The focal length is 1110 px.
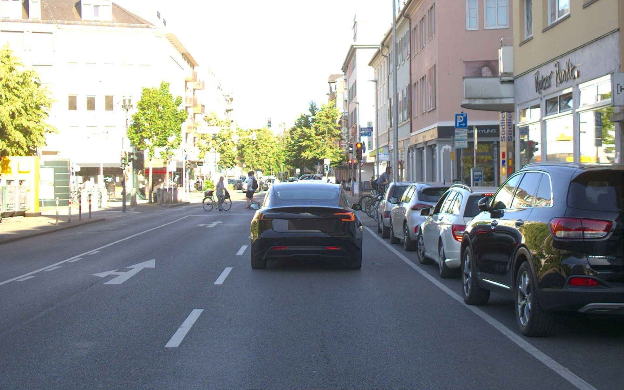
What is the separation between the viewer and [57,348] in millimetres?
10103

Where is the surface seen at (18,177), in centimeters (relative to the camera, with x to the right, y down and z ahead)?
(-1134, -52, 4336)

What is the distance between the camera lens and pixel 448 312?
42.5 ft

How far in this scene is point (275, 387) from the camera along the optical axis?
27.0ft

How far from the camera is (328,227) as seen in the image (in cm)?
1750

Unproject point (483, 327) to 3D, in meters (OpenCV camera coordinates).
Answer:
(1.79, 1.40, 11.50)

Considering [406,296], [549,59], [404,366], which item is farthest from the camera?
[549,59]

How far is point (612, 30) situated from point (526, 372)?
55.2ft

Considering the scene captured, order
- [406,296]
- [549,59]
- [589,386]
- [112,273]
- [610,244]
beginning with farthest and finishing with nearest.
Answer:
[549,59], [112,273], [406,296], [610,244], [589,386]

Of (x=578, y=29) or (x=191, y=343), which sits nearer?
(x=191, y=343)

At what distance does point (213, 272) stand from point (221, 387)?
392 inches

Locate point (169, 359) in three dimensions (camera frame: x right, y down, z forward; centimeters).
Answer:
(-119, 142, 945)

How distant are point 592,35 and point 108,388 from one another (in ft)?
66.3

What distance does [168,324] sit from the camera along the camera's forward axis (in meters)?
11.8

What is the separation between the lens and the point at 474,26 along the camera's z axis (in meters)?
52.4

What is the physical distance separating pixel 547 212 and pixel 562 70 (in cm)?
1932

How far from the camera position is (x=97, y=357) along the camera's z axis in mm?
9480

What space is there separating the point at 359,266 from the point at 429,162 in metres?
45.3

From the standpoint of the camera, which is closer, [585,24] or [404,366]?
[404,366]

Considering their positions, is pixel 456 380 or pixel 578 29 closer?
pixel 456 380

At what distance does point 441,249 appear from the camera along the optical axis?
59.6ft

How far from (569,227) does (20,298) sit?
7.71m

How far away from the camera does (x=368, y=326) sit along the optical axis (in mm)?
11539
